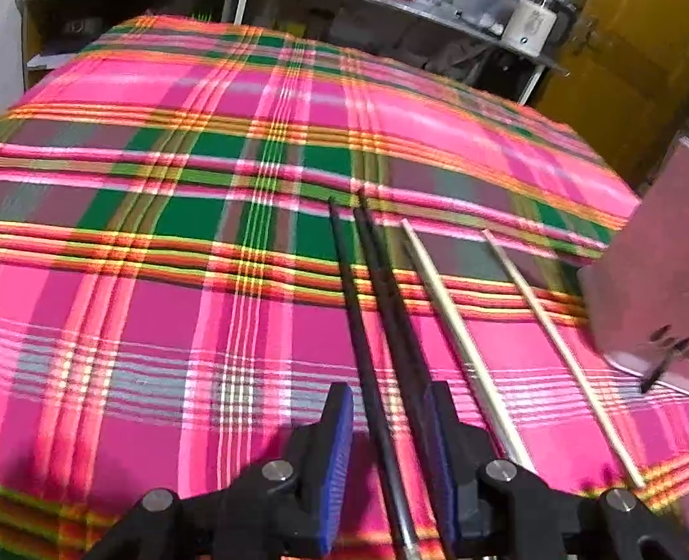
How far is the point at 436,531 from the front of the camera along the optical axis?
0.132m

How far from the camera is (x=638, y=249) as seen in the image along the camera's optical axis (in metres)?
0.217

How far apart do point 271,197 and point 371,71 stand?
307mm

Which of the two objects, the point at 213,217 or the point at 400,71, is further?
the point at 400,71

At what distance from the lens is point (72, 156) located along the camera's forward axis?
0.215m

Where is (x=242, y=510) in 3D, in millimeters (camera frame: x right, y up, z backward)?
(-21, -44, -66)

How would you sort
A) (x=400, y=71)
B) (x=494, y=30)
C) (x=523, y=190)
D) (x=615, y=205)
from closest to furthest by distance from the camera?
1. (x=523, y=190)
2. (x=615, y=205)
3. (x=400, y=71)
4. (x=494, y=30)

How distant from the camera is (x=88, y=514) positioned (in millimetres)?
103

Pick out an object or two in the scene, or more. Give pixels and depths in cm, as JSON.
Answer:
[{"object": "plaid tablecloth", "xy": [133, 299], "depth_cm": 16.6}, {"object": "chopsticks", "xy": [402, 338], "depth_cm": 19.0}]

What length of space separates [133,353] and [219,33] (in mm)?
462

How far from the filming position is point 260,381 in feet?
0.520

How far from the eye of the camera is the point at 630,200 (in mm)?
434

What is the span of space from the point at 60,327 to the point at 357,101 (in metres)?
0.316

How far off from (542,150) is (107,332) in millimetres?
499

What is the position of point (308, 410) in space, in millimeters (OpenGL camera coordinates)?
(-15, -52, -156)

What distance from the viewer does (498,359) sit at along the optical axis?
0.648ft

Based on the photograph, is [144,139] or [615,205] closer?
[144,139]

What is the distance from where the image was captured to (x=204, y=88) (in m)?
0.310
